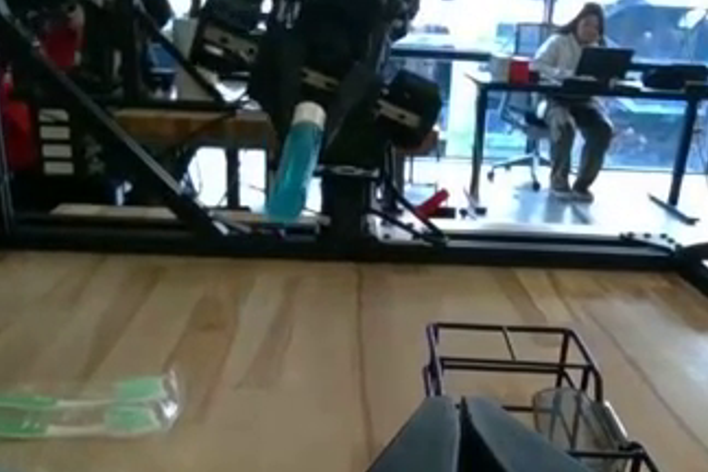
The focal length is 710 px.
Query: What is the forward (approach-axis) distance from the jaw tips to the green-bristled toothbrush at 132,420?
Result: About 28.6 centimetres
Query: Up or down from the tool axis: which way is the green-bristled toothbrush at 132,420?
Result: Down
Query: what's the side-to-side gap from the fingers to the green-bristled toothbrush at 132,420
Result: Left by 17.9 centimetres
